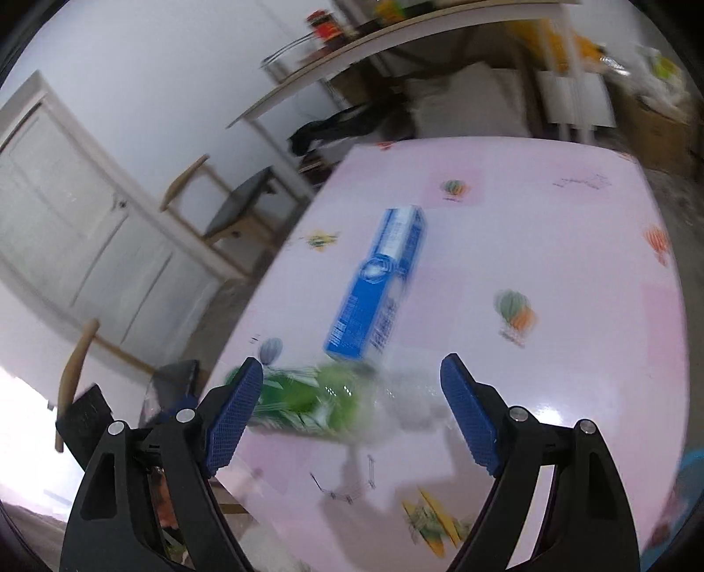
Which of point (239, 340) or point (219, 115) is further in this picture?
point (219, 115)

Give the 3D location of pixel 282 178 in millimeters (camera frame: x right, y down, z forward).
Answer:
(-335, -568, 1267)

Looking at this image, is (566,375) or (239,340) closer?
(566,375)

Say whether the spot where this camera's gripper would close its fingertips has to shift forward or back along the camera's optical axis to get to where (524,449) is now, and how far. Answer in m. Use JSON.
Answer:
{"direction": "back", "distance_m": 0.074}

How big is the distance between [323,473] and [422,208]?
0.350 m

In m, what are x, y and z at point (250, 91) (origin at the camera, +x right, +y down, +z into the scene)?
(-0.616, -1.257, 1.289)

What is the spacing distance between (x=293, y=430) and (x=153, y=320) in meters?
1.546

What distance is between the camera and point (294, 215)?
152.4cm

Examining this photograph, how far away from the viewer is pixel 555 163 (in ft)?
0.885

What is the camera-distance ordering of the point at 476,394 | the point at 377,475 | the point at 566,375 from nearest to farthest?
the point at 476,394
the point at 566,375
the point at 377,475

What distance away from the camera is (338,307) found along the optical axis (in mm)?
336

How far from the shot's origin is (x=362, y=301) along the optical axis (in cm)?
27.3

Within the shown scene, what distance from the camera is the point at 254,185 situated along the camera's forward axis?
45.93 inches

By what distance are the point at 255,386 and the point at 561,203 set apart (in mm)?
354

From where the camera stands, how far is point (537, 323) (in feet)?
0.645

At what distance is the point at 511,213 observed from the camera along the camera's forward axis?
0.275 meters

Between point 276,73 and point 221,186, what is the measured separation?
71.6 centimetres

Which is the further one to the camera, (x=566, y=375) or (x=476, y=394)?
(x=566, y=375)

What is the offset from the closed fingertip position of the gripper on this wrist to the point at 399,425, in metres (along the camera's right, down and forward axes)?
(0.044, 0.081, 0.086)

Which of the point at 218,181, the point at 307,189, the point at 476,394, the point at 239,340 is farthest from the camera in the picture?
the point at 218,181

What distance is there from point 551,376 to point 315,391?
0.633 ft

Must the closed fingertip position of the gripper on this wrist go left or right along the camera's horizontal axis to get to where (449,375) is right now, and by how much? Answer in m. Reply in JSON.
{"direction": "right", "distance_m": 0.041}

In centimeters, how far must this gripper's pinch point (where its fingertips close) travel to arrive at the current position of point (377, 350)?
13.5

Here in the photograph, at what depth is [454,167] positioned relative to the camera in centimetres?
37.9

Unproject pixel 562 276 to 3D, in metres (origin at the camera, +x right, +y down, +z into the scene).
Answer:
(0.208, -0.014, 0.202)

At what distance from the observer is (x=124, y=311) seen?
118.2cm

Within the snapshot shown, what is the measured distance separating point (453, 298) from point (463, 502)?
0.192 m
